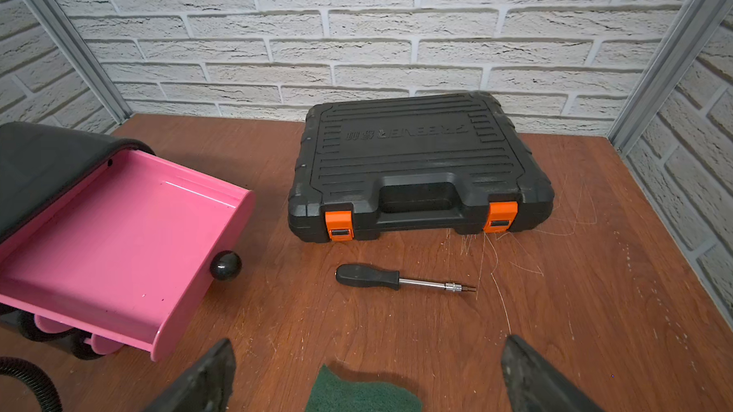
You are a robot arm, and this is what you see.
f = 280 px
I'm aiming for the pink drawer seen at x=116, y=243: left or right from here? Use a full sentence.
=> Relative to the gripper, the pink drawer is on the left.
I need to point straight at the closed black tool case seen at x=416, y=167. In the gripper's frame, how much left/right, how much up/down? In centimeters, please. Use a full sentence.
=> The alignment correction needed for the closed black tool case seen at x=416, y=167 in gripper coordinates is 6.7 cm right and 6.1 cm down.
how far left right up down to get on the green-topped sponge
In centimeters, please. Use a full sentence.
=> Depth aside, aligning with the green-topped sponge needs a move of 1.1 cm left and 21.0 cm down.
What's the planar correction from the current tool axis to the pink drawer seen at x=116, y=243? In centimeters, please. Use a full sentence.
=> To center the pink drawer seen at x=116, y=243 on the tool axis, the gripper moves 26.9 cm left and 8.6 cm down.
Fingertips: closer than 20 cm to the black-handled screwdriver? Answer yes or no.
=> No
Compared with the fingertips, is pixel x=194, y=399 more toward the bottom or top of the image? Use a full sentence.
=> Pixel x=194, y=399 is nearer the bottom of the image than the fingertips.
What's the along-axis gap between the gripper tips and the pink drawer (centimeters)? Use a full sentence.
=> Along the tool axis, the pink drawer sits beyond the tool tip by 17.6 cm.
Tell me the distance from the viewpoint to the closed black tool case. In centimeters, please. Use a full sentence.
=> Judging by eye, the closed black tool case is 41.1 cm from the camera.
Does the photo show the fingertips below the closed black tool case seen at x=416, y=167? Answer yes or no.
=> Yes.
